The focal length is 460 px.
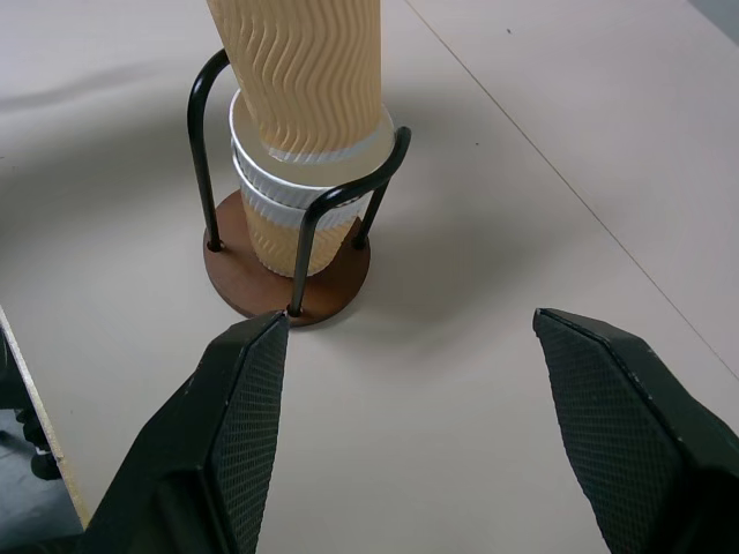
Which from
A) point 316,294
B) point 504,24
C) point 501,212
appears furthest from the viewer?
point 504,24

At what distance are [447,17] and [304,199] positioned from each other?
0.357 metres

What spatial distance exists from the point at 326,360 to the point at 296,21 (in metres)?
0.192

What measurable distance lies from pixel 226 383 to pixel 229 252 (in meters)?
0.225

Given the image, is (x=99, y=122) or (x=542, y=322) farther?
(x=99, y=122)

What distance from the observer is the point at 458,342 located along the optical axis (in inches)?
11.66

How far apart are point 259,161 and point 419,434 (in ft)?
0.585

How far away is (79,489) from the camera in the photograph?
22.5 cm

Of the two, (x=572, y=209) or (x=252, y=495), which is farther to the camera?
(x=572, y=209)

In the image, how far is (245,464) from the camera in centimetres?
7.0

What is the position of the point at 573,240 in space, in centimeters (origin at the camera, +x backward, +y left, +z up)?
(-35.6, -16.4, 3.0)

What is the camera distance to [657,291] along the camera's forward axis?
35.4cm

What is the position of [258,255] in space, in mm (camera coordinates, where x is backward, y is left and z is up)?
(-276, 64, 14)

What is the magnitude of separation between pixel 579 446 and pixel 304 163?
0.137 m

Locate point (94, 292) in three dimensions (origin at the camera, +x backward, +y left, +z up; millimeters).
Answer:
(-263, 156, -8)

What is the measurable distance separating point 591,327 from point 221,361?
67mm

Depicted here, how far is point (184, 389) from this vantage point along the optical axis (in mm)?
69

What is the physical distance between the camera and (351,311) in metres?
0.291

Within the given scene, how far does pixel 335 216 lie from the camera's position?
0.205 meters

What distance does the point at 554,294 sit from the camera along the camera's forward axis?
0.329 m

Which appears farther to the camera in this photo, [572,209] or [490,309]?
[572,209]

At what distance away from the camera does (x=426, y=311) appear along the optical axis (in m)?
0.301

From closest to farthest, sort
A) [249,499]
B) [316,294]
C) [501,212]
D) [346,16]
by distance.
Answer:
[249,499], [346,16], [316,294], [501,212]
